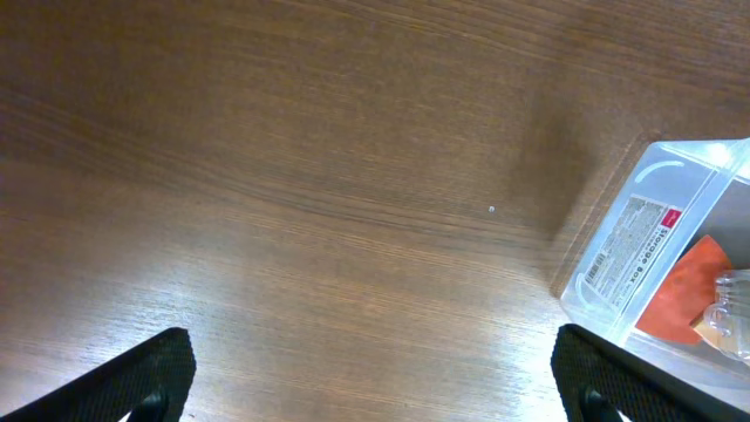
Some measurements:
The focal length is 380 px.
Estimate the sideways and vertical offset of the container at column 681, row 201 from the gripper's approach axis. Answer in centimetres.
It's 19.9 cm right and 2.9 cm down in the gripper's frame.
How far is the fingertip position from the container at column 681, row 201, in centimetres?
The gap is 25.2 cm.
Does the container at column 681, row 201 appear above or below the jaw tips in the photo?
The container at column 681, row 201 appears above the jaw tips in the photo.
